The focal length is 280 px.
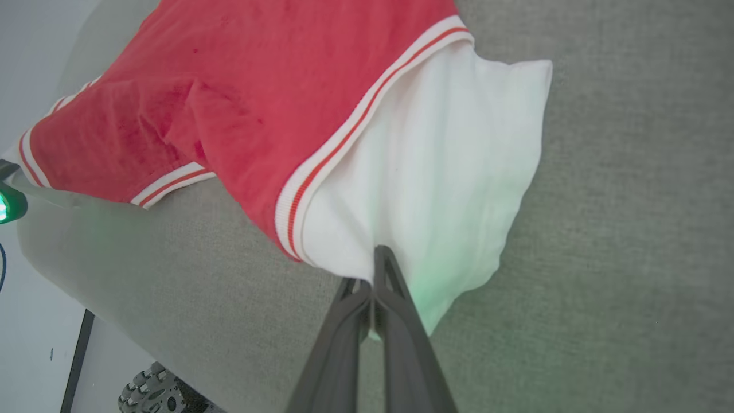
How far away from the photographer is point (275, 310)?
7.43 inches

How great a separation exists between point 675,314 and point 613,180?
60mm

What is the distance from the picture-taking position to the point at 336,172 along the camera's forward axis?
0.119 meters

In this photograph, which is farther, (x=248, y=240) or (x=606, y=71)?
(x=248, y=240)

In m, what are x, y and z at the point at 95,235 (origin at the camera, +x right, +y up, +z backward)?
(-0.308, -0.033, -0.312)

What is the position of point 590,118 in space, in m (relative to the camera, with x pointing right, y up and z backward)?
(0.106, 0.042, -0.130)

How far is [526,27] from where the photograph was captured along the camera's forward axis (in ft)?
0.491

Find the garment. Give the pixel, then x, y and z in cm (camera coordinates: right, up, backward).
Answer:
(286,86), at (-5.1, 7.7, -18.1)

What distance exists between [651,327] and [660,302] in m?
0.011

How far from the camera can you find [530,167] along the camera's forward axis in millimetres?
118

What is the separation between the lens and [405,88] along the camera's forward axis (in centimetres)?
12.6

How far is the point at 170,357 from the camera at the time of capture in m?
0.235

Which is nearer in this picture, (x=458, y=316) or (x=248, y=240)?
(x=458, y=316)

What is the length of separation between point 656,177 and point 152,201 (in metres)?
0.332

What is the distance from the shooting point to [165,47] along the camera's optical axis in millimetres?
223

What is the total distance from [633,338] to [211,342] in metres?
0.257

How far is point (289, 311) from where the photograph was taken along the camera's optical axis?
0.603 feet
